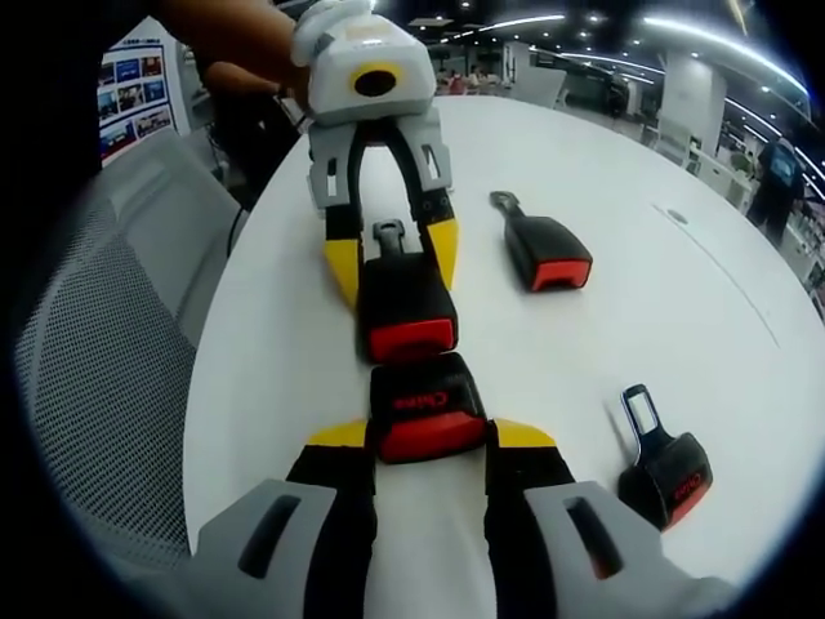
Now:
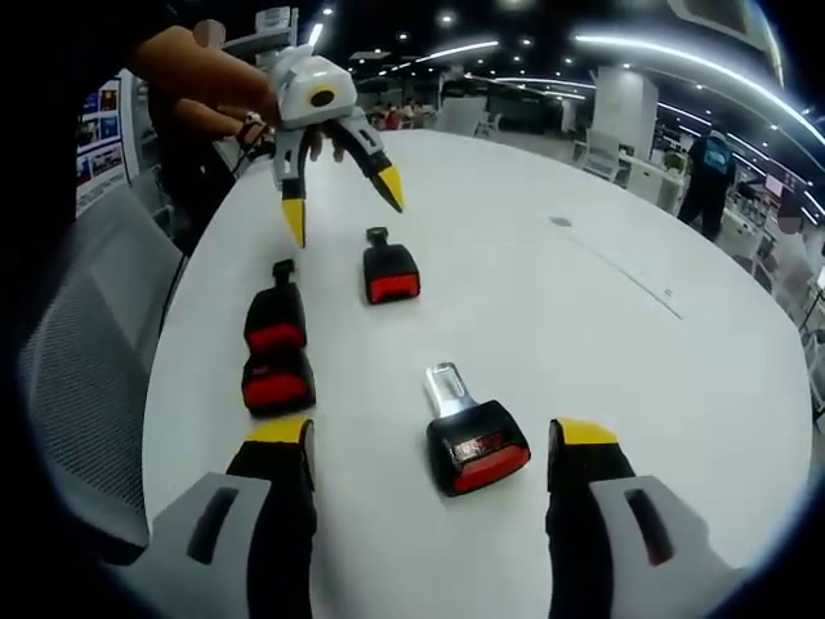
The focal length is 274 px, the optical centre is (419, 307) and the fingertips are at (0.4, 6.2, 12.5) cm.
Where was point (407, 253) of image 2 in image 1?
[568, 232]
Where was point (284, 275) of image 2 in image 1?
[392, 240]
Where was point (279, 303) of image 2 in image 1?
[402, 285]
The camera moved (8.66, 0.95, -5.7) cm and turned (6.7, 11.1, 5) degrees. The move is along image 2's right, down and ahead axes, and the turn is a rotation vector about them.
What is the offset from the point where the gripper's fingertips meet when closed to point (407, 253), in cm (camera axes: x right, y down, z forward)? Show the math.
In image 1: (568, 232)
Lens distortion: too large to triangulate
Depth by eye ~ 27.3 cm
Right of the camera = (x - centre x) * depth / focal length = (407 - 419) * 27.3 / 274 = -1.2 cm
Down from the camera = (y - centre y) * depth / focal length = (253 - 307) * 27.3 / 274 = -5.4 cm
Offset = (right, down, depth) - fingertips = (-1.2, -5.4, 27.3) - (0.4, 6.2, 12.5) = (-1.6, -11.6, 14.8) cm
If I closed now, would that point be between the fingertips? no
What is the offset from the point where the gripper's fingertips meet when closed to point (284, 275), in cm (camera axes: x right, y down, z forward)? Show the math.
In image 1: (392, 240)
Lens distortion: too large to triangulate
Depth by eye ~ 28.8 cm
Right of the camera ~ -15.7 cm
Down from the camera ~ -3.8 cm
Offset = (right, down, depth) - fingertips = (-15.7, -3.8, 28.8) - (0.4, 6.2, 12.5) = (-16.1, -10.0, 16.3) cm
If I closed now, would that point be between the fingertips? no
